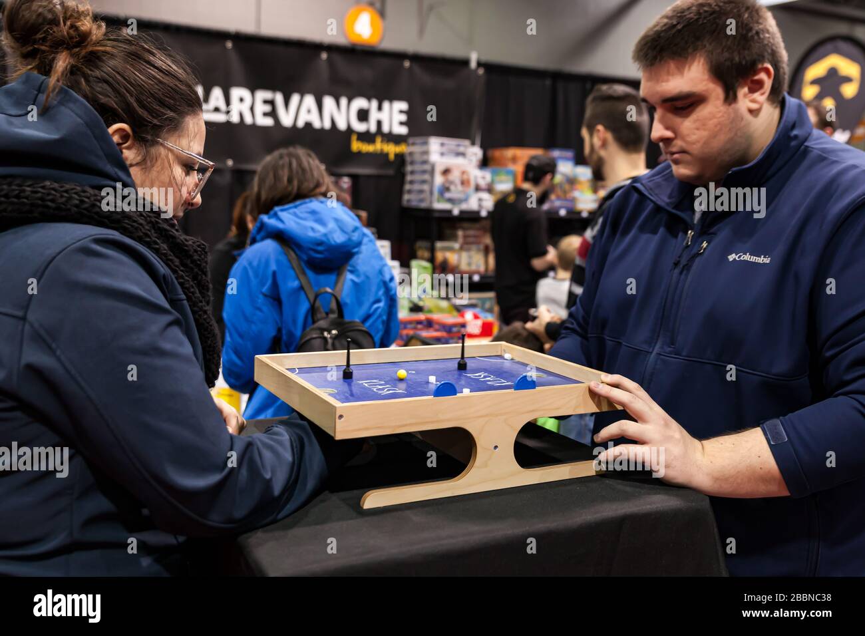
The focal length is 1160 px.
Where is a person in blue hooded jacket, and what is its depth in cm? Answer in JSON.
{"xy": [277, 284], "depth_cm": 302.9}
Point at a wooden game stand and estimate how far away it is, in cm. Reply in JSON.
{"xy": [442, 413], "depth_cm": 169.2}
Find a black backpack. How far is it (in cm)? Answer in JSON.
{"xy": [331, 321], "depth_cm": 282.5}
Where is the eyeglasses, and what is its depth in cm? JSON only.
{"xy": [199, 167], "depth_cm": 186.9}
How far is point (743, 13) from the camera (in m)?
2.10
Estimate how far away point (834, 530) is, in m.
1.97
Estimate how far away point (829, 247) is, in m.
1.95
